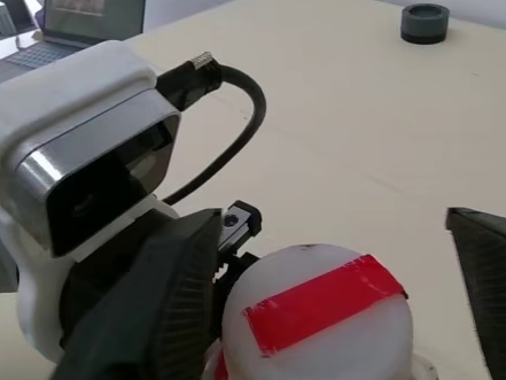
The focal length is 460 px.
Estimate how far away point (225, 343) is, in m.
0.099
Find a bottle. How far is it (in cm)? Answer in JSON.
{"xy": [313, 372], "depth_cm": 9.1}
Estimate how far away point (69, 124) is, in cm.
10.7
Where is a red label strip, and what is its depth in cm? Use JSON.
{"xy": [293, 315], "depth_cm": 9.8}
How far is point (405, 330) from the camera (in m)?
0.099
